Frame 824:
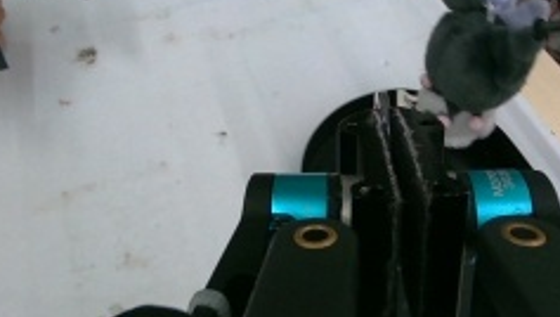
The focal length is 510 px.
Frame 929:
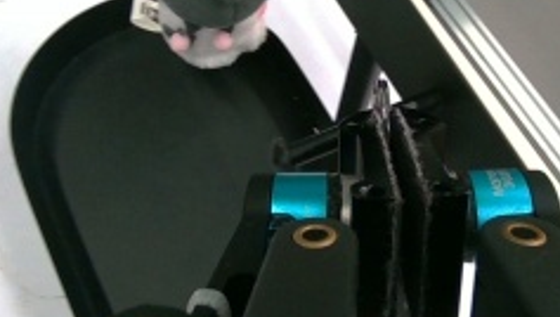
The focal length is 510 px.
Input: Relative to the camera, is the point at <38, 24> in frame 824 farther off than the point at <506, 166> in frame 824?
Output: Yes
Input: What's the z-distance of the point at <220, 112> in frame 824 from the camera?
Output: Around 41.8 centimeters
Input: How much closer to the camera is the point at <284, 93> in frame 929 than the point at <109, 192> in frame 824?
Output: 7.3 centimeters
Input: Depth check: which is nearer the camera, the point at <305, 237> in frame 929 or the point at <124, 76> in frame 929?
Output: The point at <305, 237> in frame 929
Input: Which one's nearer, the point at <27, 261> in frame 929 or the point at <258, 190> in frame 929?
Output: The point at <258, 190> in frame 929
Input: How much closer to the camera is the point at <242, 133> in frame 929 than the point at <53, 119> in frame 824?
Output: 11.6 centimeters
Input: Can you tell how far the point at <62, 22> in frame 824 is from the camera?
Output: Around 49.5 centimeters
